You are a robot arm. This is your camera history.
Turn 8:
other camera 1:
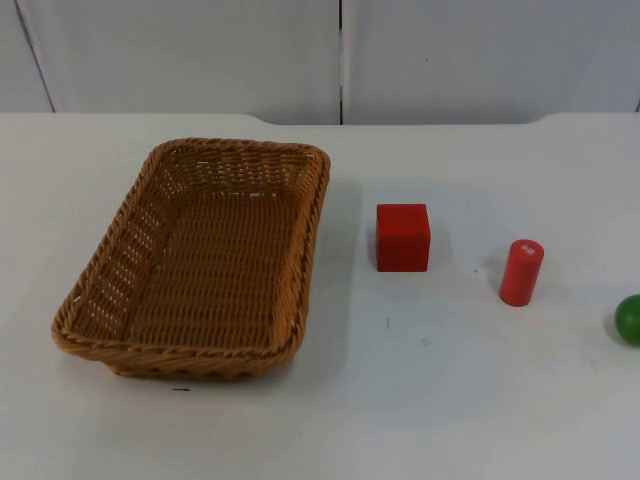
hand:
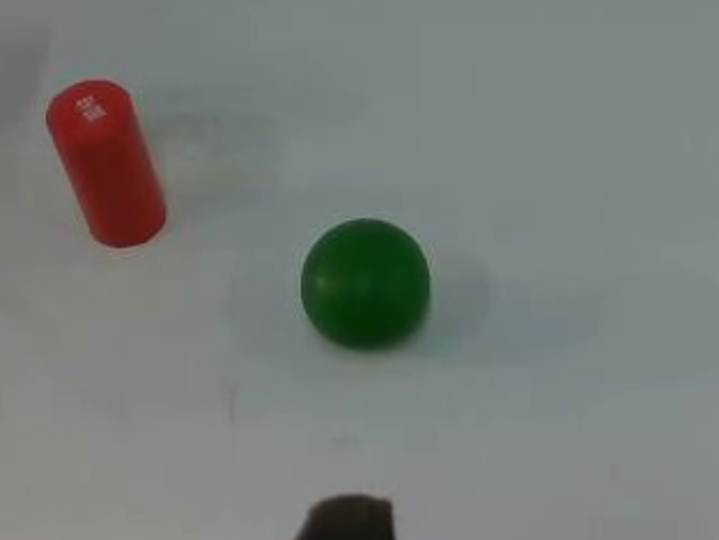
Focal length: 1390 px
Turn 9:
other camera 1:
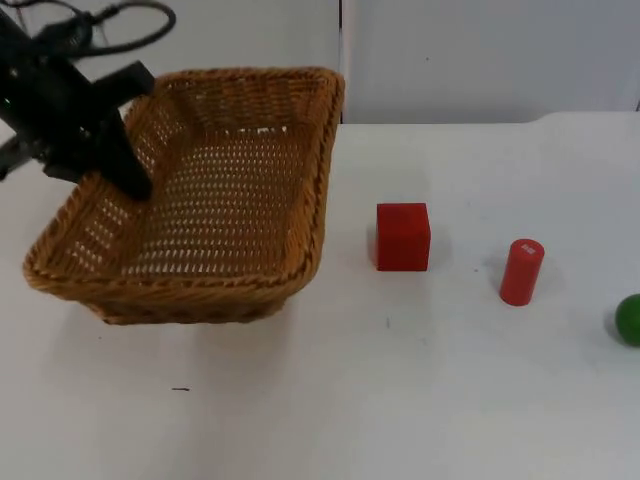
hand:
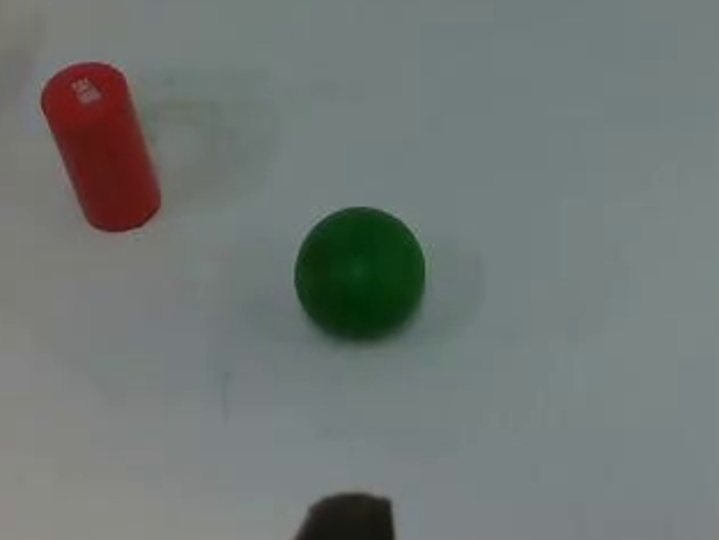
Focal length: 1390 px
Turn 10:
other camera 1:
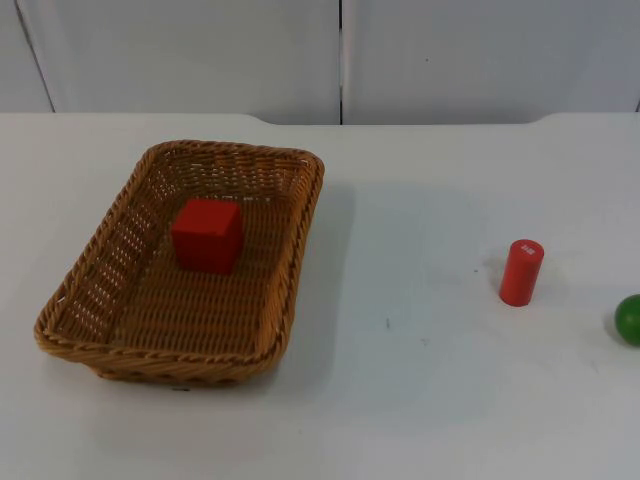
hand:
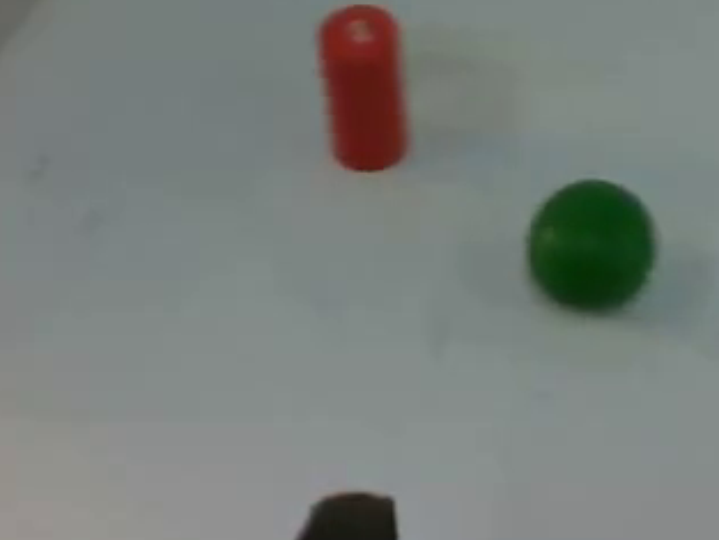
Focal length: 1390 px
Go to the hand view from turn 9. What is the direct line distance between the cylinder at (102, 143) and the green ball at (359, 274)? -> 10.0 cm
